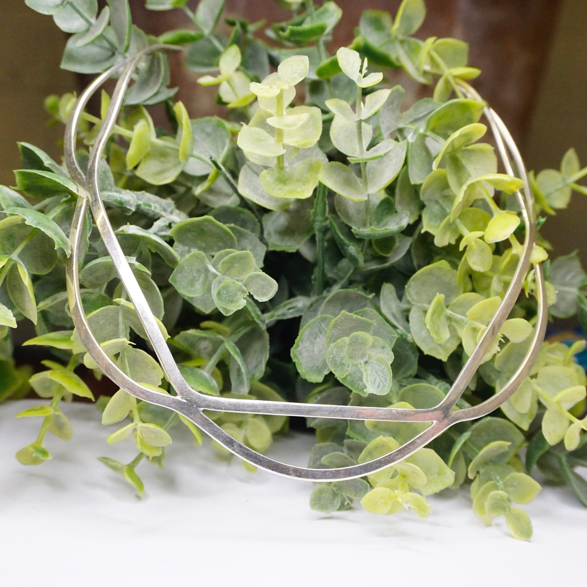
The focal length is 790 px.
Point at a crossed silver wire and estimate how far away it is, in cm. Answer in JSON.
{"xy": [276, 408], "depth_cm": 23.2}
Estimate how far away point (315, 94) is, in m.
0.305
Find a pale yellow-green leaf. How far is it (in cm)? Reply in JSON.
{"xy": [292, 179], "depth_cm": 25.3}
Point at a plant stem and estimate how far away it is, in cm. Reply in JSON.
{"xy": [361, 148], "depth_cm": 25.1}
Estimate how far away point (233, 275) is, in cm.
25.1
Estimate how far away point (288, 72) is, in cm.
23.6
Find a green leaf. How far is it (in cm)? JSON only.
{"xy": [312, 349], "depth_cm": 26.0}
